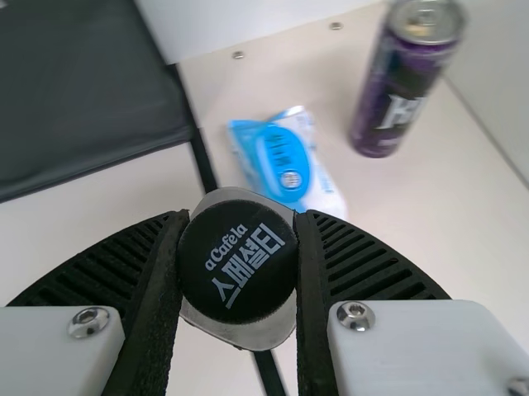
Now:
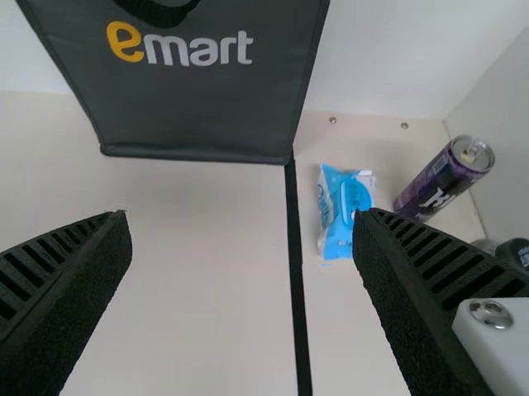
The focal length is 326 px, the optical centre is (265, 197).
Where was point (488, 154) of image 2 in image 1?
[451, 11]
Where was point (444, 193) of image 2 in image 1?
[405, 100]
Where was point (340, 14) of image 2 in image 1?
out of view
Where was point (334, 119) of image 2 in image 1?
[239, 53]
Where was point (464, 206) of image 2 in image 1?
[446, 104]
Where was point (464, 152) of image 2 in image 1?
[413, 21]
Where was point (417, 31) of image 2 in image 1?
out of view
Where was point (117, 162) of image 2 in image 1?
out of view
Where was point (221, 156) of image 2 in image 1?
[98, 161]
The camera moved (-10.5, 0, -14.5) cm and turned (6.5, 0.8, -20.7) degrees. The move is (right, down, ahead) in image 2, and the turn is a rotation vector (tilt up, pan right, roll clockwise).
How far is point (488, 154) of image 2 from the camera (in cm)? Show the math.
In image 1: (451, 11)
Lens distortion: small
Without the rotation = (451, 11) rotated by (-6.5, -0.8, 20.7) degrees = (482, 129)
Parallax in y = 129 − 154 = -25 px
Pixels from centre = 129 − 197 = -68 px
Depth = (focal length × move down − pixels from centre × move ahead) ÷ parallax = (326 × 0 − (-68) × (-14.5)) ÷ (-25) = (0 − 986) ÷ (-25) = -986 ÷ (-25) = 39.4 cm
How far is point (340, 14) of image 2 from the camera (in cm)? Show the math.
In image 1: out of view, so can't triangulate
Estimated depth ≈ 44.6 cm
